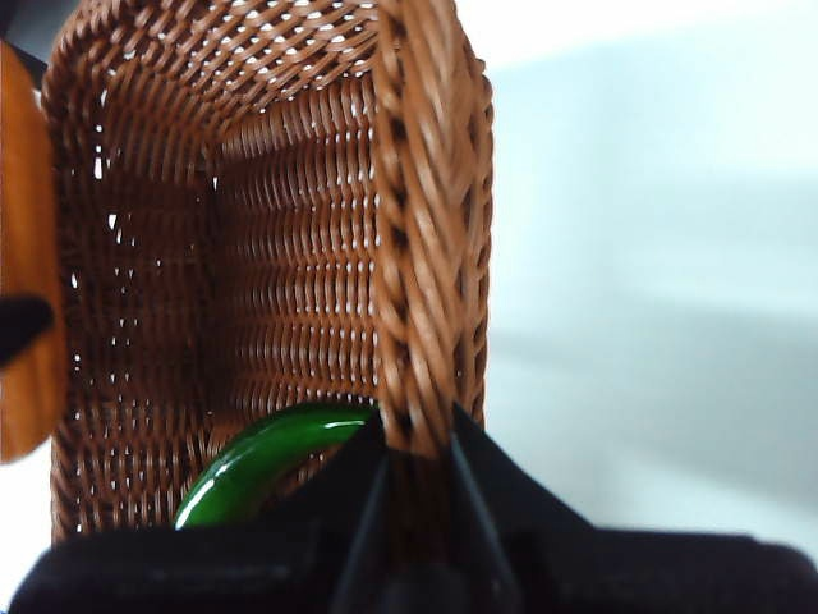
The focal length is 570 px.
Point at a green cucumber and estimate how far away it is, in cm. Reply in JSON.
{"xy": [262, 462], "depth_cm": 18.6}
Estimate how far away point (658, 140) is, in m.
0.27
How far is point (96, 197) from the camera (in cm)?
23.2
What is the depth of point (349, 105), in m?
0.21
